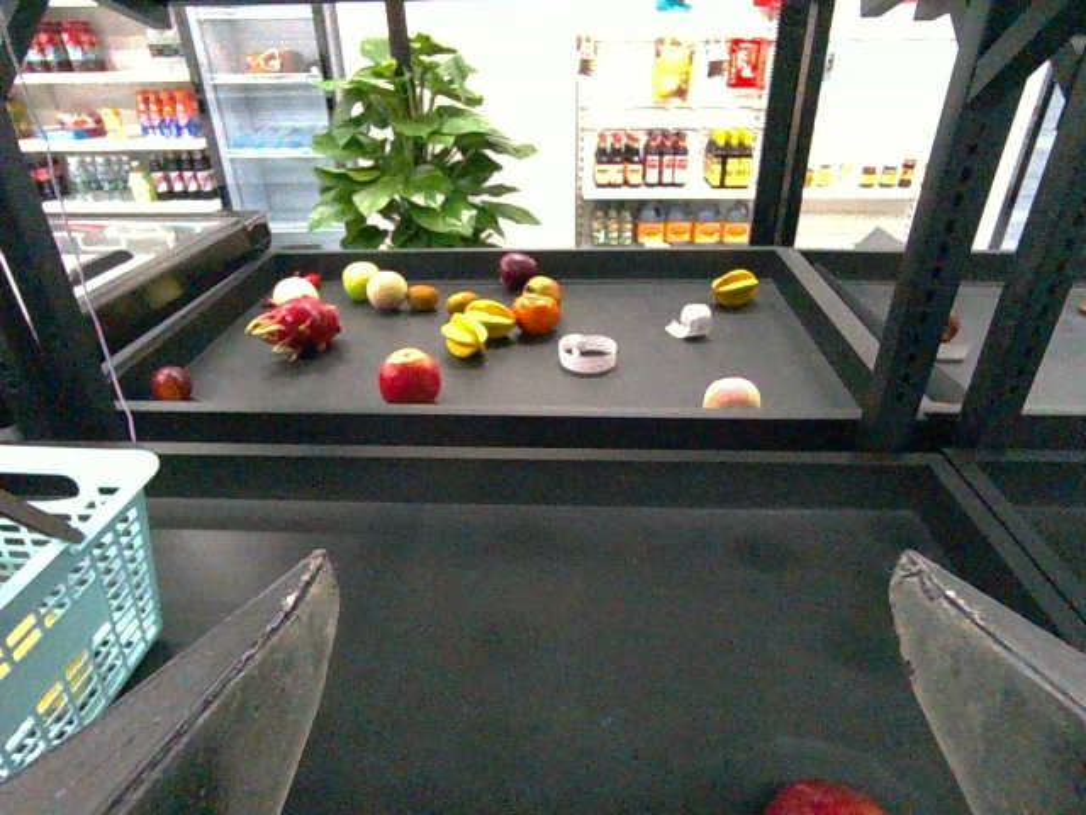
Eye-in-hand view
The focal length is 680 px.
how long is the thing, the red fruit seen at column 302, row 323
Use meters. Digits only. 0.136
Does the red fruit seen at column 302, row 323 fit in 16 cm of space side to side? yes
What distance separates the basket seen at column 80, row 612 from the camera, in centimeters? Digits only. 52.4
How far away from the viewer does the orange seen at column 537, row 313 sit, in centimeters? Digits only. 122.9
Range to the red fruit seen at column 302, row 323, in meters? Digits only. 1.164
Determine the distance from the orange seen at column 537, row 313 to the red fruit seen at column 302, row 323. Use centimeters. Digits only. 41.0
